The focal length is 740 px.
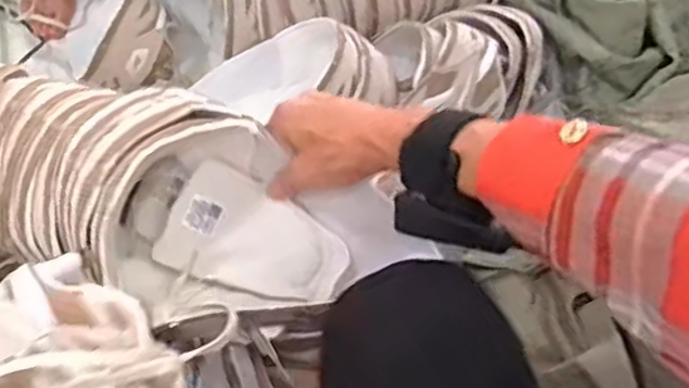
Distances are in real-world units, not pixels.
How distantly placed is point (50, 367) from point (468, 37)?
0.718 metres

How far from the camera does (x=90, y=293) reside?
1.257 ft

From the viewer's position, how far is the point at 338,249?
0.543 meters

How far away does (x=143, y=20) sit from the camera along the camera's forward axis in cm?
97.0

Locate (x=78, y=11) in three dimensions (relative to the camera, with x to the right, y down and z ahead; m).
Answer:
(-0.425, -0.293, 1.130)

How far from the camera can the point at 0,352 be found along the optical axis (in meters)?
0.340

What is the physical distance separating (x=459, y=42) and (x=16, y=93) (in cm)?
55.5

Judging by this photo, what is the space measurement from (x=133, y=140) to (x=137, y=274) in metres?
0.101

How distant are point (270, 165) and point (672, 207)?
0.265 metres

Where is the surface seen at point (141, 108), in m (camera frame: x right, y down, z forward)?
(-0.146, -0.062, 0.514)

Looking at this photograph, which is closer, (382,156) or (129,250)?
(382,156)

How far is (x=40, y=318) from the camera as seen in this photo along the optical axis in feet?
1.194

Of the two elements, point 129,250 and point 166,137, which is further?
point 129,250

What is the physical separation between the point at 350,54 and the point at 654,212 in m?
0.600

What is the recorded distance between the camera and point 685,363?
0.355 metres

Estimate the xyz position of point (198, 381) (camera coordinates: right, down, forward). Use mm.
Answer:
(-124, 159, 614)

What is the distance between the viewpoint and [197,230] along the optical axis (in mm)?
528

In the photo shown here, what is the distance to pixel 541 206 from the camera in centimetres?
37.7

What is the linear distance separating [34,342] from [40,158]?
20.6 centimetres

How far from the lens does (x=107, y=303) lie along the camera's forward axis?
1.254 ft
